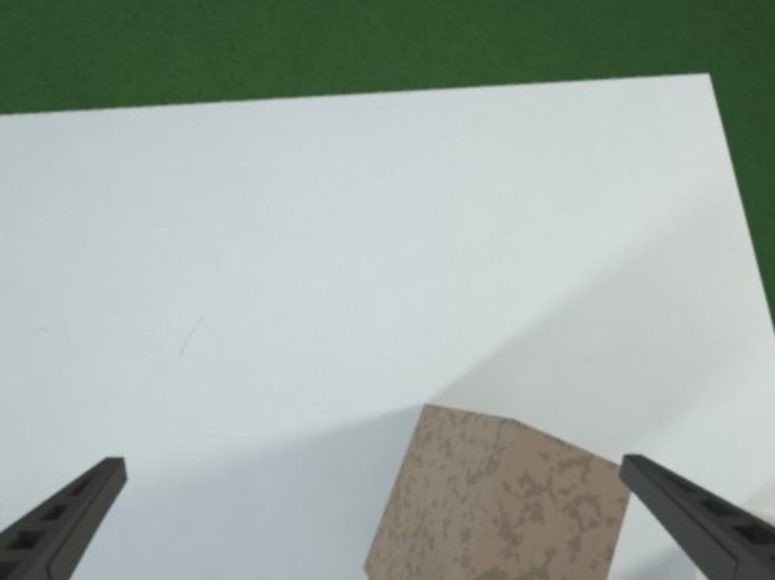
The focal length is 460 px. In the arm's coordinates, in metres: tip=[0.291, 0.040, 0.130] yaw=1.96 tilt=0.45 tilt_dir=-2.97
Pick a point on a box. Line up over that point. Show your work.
Box: pixel (495, 550)
Where the gripper would land: (314, 412)
Error right in the image ≈ 0.046 m
Error up in the image ≈ -0.034 m
Image right, in the arm's axes = (cos(yaw), sin(yaw)) = (cos(1.96), sin(1.96)) = (-0.379, 0.925)
Image up, in the arm's axes = (-sin(yaw), cos(yaw)) = (-0.925, -0.379)
Move = error right × image right + error up × image up = 0.046 × (-0.379, 0.925) + (-0.034) × (-0.925, -0.379) = (0.014, 0.055) m
Goal = tip + move = (0.291, 0.040) + (0.014, 0.055) = (0.305, 0.095) m
Length of the move = √(0.014² + 0.055²) = 0.057 m
Lined up before moving (within 0.02 m)? 0.057 ≥ 0.02, so no
